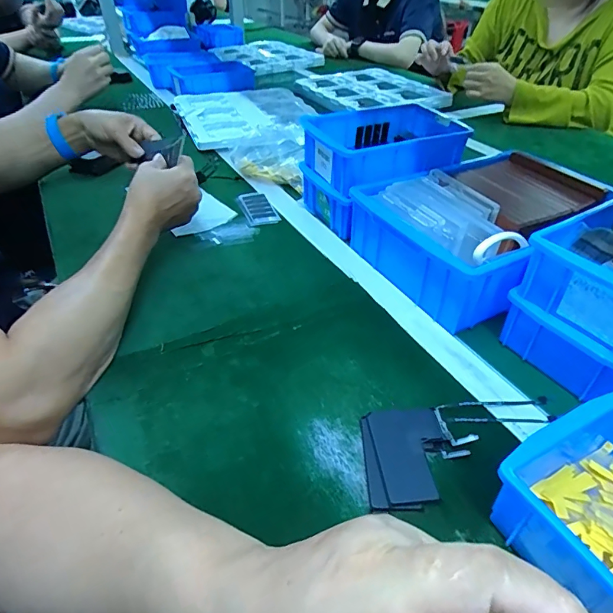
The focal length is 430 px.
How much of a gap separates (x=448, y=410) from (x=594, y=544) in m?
0.127

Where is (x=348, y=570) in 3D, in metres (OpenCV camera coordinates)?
(0.014, 0.085, 0.138)

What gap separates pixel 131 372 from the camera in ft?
1.284

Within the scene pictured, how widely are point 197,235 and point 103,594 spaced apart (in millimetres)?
448

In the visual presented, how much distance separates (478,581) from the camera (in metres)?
0.122

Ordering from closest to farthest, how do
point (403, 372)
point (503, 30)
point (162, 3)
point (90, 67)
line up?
point (403, 372)
point (90, 67)
point (503, 30)
point (162, 3)

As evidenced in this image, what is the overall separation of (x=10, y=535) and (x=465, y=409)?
319 mm

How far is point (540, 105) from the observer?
0.956 metres

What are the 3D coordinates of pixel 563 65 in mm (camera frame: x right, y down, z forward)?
(653, -614, 1094)

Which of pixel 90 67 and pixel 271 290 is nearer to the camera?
pixel 271 290

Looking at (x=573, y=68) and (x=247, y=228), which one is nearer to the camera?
(x=247, y=228)

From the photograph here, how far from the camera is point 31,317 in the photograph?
1.140ft

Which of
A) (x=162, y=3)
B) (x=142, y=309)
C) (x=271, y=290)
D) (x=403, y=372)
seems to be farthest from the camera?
(x=162, y=3)

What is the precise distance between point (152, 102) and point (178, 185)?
771 mm

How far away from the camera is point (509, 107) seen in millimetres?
1027

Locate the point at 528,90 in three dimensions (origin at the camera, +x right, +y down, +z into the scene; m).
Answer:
(0.496, -0.483, 0.961)

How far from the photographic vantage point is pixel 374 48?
151.0 cm

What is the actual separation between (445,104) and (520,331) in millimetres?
888

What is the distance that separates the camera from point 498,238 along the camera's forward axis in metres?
0.437

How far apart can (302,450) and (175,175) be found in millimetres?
340

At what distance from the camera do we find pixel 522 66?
1180 millimetres

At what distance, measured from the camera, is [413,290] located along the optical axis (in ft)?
1.549

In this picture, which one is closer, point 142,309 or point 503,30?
point 142,309
